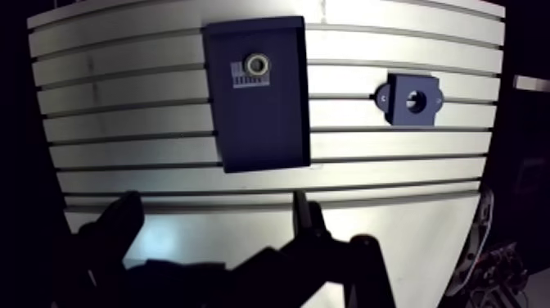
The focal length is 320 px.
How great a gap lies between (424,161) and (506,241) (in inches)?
81.64

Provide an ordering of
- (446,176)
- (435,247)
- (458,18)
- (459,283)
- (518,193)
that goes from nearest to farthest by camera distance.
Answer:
1. (458,18)
2. (446,176)
3. (435,247)
4. (459,283)
5. (518,193)

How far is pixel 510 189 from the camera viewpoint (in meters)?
1.684

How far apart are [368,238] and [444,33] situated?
0.429m

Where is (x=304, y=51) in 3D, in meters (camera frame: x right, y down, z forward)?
(0.043, -0.144, 0.389)

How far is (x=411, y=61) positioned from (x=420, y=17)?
0.232ft

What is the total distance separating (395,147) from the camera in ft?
1.561

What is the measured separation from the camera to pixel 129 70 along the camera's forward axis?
0.408 metres

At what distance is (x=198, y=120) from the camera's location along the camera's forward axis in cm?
44.6

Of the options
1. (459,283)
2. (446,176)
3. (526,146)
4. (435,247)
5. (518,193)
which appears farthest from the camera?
(518,193)

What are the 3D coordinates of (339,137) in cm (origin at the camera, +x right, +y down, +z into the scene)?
(10.2, -3.8, 46.5)

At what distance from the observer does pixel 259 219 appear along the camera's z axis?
50.6 centimetres

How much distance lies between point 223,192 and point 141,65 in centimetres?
23.6

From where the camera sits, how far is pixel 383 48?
411 mm

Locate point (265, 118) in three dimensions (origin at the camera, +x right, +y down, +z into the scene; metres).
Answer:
(-0.009, -0.062, 0.442)

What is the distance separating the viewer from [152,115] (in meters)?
0.439

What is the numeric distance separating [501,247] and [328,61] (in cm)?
223.6

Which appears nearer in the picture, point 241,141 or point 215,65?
point 215,65

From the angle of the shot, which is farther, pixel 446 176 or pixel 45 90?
pixel 446 176

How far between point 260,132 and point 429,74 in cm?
27.6

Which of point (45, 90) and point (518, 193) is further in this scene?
point (518, 193)

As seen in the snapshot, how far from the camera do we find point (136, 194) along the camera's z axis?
16.2cm

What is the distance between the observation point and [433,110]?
1.398 feet
